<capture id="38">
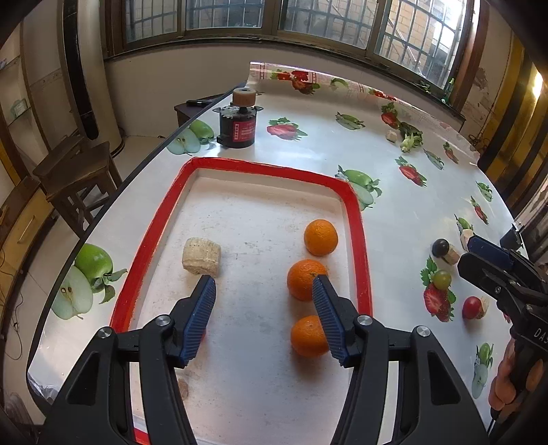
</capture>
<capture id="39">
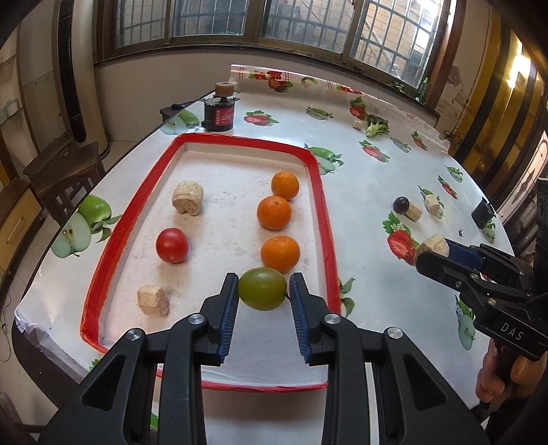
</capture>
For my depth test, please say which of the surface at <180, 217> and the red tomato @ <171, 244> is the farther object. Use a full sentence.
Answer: Of the two, the surface at <180, 217> and the red tomato @ <171, 244>, the farther is the surface at <180, 217>.
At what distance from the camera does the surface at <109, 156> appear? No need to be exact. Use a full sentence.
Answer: The surface at <109, 156> has a depth from the camera of 1470 mm.
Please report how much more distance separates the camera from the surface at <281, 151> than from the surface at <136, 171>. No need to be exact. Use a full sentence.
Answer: Relative to the surface at <136, 171>, the surface at <281, 151> is further back by 58 mm.
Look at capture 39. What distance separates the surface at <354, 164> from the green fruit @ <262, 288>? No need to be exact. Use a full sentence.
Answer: A string stretched from the surface at <354, 164> to the green fruit @ <262, 288> would measure 330 mm.
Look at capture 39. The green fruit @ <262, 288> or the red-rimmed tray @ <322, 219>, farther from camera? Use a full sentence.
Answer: Ranking the green fruit @ <262, 288> and the red-rimmed tray @ <322, 219> by depth, the farther comes out as the red-rimmed tray.
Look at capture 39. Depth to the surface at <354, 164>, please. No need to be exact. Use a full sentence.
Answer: From the lens, the surface at <354, 164> is about 354 mm away.
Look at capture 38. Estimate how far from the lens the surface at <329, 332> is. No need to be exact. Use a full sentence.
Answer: The distance from the camera to the surface at <329, 332> is 81 mm.
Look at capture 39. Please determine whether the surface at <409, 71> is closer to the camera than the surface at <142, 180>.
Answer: no
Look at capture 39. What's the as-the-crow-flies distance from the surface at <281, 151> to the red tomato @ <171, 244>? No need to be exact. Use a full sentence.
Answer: The direct distance between the surface at <281, 151> and the red tomato @ <171, 244> works out to 214 mm.
